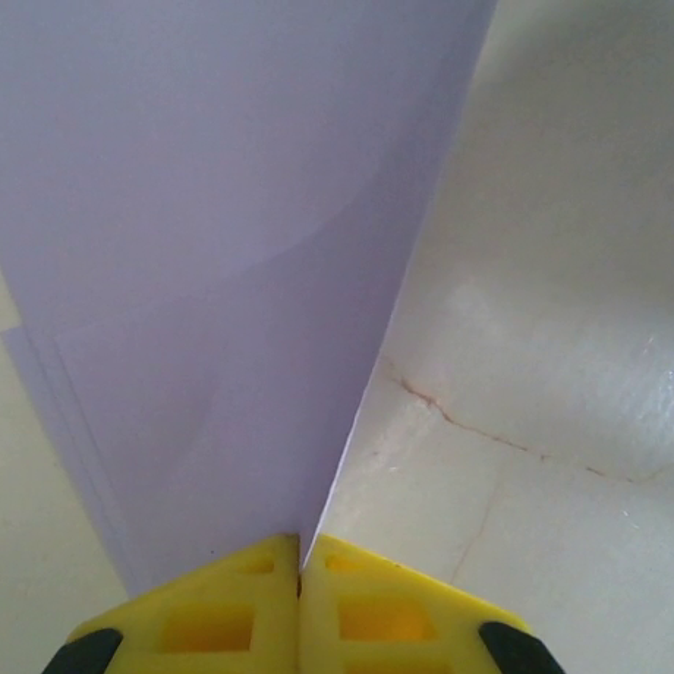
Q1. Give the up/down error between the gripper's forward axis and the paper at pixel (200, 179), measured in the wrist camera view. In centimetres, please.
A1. up 5.5

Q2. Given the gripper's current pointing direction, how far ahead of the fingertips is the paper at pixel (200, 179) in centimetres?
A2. 3.5

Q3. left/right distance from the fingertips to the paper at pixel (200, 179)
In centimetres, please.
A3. left 1.8

